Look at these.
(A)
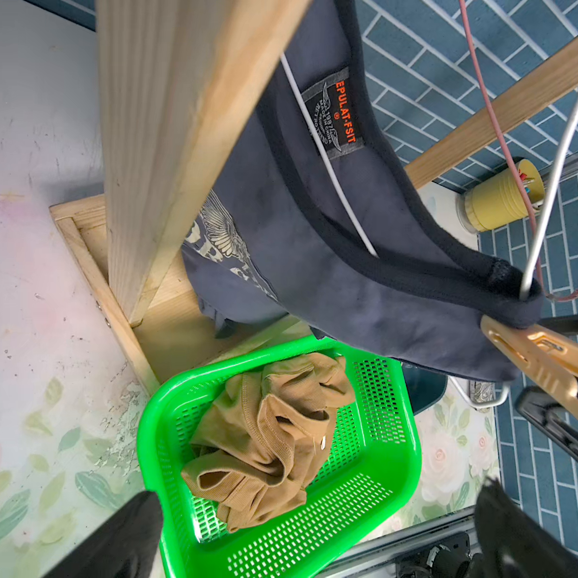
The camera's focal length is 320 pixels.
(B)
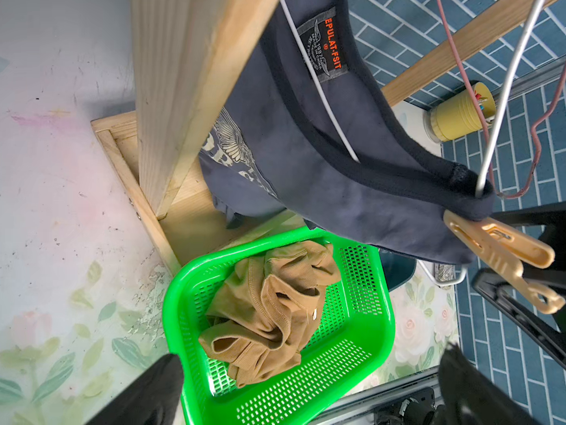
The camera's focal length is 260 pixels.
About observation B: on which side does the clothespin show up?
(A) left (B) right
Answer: (B)
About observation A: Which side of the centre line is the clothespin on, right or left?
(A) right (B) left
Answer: (A)
